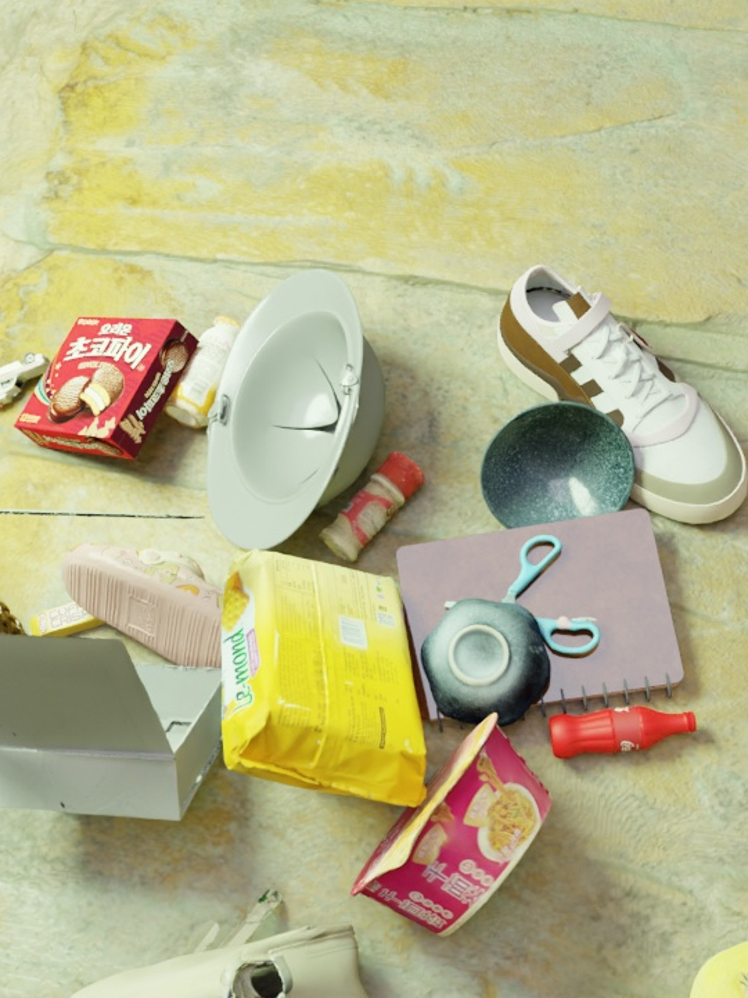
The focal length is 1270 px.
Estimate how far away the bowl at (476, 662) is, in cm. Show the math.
Opposite edges: (420, 662), (549, 662)
Physical size ≈ 10.7 cm
Size in pixels = 549 - 420 = 129 px
Distance = focal length × physical size / size in pixels = 1270 × 10.7 / 129 = 105.3 cm
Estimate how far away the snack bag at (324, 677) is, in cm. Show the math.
Opposite edges: (322, 561), (322, 791)
Physical size ≈ 18.4 cm
Size in pixels = 791 - 561 = 230 px
Distance = focal length × physical size / size in pixels = 1270 × 18.4 / 230 = 101.6 cm
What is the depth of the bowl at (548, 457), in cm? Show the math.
Opposite edges: (481, 465), (635, 465)
Physical size ≈ 13.8 cm
Size in pixels = 635 - 481 = 154 px
Distance = focal length × physical size / size in pixels = 1270 × 13.8 / 154 = 113.8 cm
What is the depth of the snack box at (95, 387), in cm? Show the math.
Opposite edges: (145, 318), (70, 453)
Physical size ≈ 14.9 cm
Size in pixels = √((145 - 70)² + (453 - 318)²) = 154 px
Distance = focal length × physical size / size in pixels = 1270 × 14.9 / 154 = 122.9 cm
